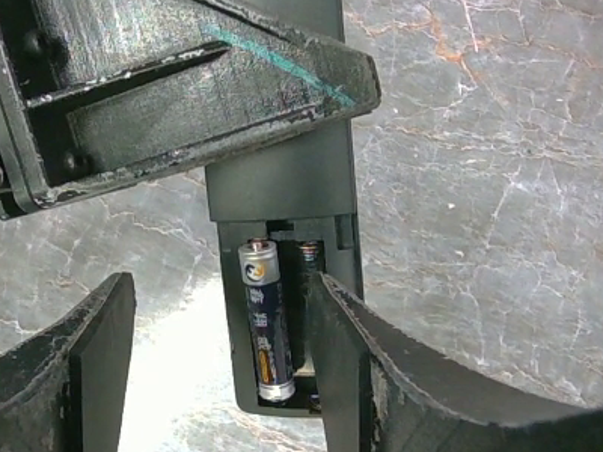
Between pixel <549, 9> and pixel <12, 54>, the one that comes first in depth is pixel <12, 54>.
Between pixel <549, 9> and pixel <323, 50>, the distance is 10.5 in.
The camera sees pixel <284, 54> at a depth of 5.3 in.
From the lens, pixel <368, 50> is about 13.9 in away.
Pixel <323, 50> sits 5.3 in from the camera.
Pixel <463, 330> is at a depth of 12.5 in.
